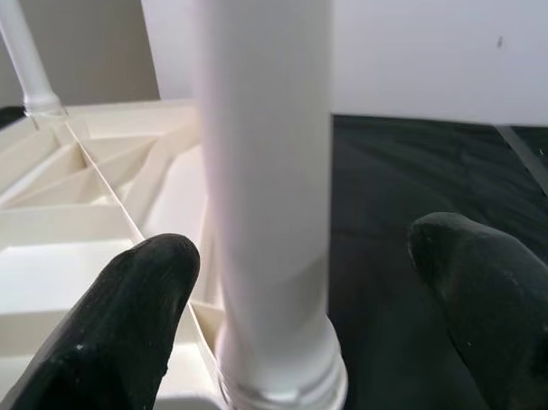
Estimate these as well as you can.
**How far does the spot at (306,28) lie from the point of view of this shot?
A) 12 inches
B) 3 inches
C) 24 inches
D) 6 inches**
B

**Give the depth of the spot at (29,186) relative to the camera.
A) 64 inches
B) 29 inches
C) 14 inches
D) 137 inches**
C

**The spot at (448,140) or the spot at (476,275), farther from camera?
A) the spot at (448,140)
B) the spot at (476,275)**
A

